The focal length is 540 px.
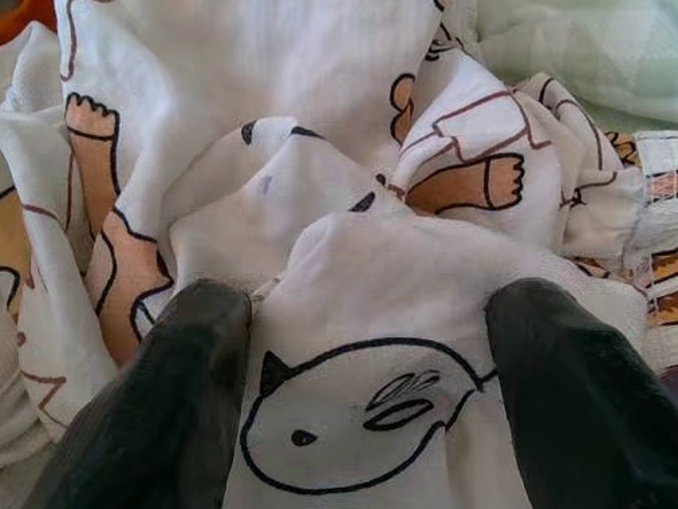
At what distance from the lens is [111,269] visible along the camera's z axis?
10.4cm

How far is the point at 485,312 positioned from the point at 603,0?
4.33 inches

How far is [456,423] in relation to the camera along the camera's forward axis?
11.5 centimetres

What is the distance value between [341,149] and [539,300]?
5.3cm

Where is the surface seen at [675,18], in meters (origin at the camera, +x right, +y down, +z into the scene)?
(0.087, -0.061, 0.142)

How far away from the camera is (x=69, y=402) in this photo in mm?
94

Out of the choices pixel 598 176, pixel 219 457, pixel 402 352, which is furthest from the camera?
pixel 598 176

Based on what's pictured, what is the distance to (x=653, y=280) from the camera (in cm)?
15.0

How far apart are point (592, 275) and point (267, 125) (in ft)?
0.290

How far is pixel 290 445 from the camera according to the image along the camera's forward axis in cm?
10.4

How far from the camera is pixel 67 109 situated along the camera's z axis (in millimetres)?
113

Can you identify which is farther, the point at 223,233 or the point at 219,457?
the point at 223,233

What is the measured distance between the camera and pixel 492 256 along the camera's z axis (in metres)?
0.103

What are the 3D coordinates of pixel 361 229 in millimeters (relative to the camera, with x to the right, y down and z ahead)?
(4, -4, 95)

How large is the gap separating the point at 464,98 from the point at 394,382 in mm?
68

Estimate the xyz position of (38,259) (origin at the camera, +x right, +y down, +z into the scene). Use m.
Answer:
(-0.054, 0.001, 0.095)

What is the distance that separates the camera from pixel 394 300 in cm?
9.6

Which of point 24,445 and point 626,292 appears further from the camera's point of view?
point 626,292

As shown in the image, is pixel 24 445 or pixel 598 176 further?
pixel 598 176

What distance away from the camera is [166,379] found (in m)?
0.066

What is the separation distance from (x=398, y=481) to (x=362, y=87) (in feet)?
0.271

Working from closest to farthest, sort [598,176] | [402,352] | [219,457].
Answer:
[219,457]
[402,352]
[598,176]

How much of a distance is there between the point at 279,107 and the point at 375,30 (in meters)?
0.026
